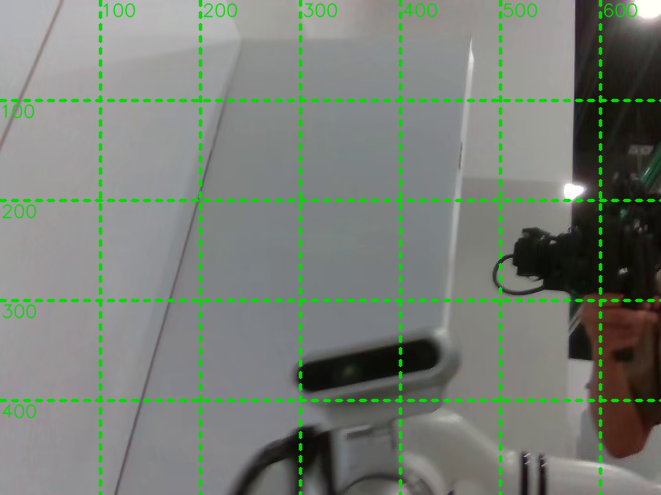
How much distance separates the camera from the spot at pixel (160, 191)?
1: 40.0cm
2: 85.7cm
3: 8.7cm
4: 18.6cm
2: 85.7cm
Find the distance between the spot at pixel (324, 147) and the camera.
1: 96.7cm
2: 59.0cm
1: 96.7cm
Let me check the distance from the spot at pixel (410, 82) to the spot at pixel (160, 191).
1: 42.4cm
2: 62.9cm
1: 42.4cm
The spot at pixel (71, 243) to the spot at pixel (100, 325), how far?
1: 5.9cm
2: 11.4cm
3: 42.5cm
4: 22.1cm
2: 11.4cm
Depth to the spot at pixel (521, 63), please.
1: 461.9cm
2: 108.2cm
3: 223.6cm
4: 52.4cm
3: 223.6cm
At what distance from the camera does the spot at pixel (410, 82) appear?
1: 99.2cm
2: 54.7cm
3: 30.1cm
1: 99.2cm
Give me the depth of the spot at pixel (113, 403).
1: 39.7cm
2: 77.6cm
2: 77.6cm
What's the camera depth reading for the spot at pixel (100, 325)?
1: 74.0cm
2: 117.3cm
1: 74.0cm
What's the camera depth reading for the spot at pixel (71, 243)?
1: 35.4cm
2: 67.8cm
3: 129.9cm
2: 67.8cm
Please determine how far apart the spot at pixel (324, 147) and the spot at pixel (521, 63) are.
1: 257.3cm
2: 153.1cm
2: 153.1cm
